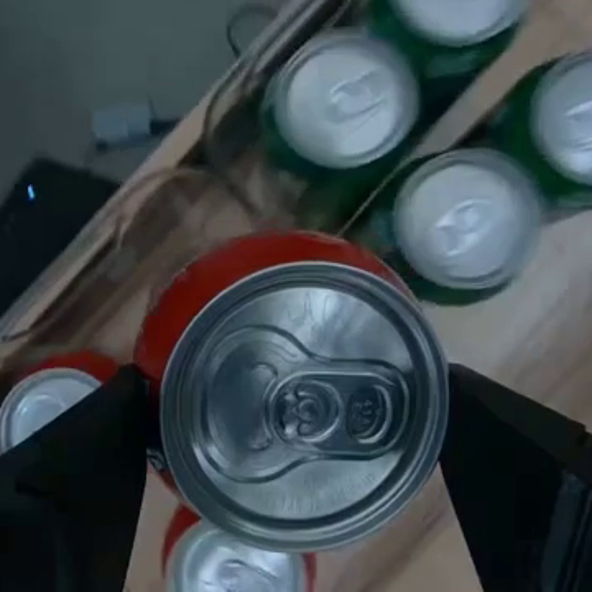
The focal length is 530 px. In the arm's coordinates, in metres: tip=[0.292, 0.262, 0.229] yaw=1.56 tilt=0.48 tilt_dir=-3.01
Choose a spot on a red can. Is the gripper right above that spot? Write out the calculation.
Red can: at (303, 408)
Where the gripper would land: (278, 393)
Gap right in the image: about 0.004 m
Gap up in the image: about -0.002 m
Image right, in the arm's axes = (cos(yaw), sin(yaw)) = (cos(1.56), sin(1.56)) = (0.011, 1.000)
Image up, in the arm's axes = (-sin(yaw), cos(yaw)) = (-1.000, 0.011)
Move = gap right * image right + gap up * image up = 0.004 * (0.011, 1.000) + (-0.002) * (-1.000, 0.011) = (0.002, 0.004) m
New position = tip + move = (0.292, 0.262) + (0.002, 0.004) = (0.294, 0.266) m
Length of the move = sqrt(0.002^2 + 0.004^2) = 0.004 m
Lined up (within 0.02 m)? 0.004 < 0.02, so yes
